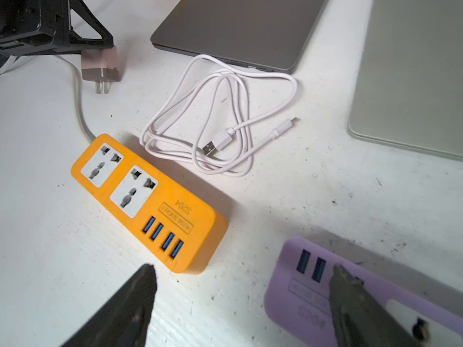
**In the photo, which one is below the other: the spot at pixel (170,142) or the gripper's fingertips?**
The gripper's fingertips

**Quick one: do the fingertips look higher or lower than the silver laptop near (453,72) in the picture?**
Lower

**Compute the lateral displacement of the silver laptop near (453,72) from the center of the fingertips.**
Right: 18.6 centimetres

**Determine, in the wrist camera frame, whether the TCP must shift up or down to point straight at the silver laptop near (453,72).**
Up

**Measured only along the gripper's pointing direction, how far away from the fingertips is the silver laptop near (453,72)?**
13.9 centimetres

